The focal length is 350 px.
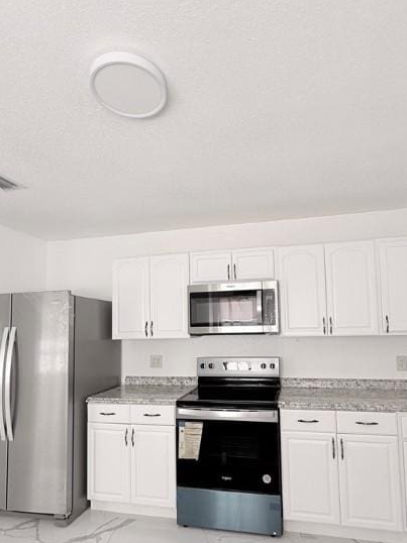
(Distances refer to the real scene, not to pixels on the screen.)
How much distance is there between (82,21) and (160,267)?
6.66 ft

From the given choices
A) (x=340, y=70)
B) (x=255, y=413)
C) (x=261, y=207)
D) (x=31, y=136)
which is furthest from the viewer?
(x=261, y=207)

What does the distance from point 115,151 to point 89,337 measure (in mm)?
1605

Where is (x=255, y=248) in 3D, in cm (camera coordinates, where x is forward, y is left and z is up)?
(295, -44, 17)

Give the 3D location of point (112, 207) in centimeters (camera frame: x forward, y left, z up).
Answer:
(295, 73, 50)

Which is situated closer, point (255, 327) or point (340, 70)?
point (340, 70)

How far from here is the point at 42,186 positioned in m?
2.58

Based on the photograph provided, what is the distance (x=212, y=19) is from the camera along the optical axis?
1.26 metres

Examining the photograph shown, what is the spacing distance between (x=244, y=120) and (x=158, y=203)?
1224 millimetres

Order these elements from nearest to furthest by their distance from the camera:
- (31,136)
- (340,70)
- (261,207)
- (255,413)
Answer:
(340,70) → (31,136) → (255,413) → (261,207)

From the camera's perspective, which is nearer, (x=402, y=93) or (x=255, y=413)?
(x=402, y=93)

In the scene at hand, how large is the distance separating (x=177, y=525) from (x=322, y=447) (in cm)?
124

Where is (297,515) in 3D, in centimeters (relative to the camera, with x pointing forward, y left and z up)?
(219, -65, -170)

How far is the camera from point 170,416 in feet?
8.44

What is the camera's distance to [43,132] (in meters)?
1.94

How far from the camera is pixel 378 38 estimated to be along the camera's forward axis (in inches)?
51.5

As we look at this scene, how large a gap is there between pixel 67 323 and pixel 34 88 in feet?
5.49

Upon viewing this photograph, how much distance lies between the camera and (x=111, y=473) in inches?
103

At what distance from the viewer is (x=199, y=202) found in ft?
9.31

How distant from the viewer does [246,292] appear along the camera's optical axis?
2.81 m

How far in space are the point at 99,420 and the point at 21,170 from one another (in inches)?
74.4

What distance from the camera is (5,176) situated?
242 centimetres

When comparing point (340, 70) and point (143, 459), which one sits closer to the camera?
point (340, 70)
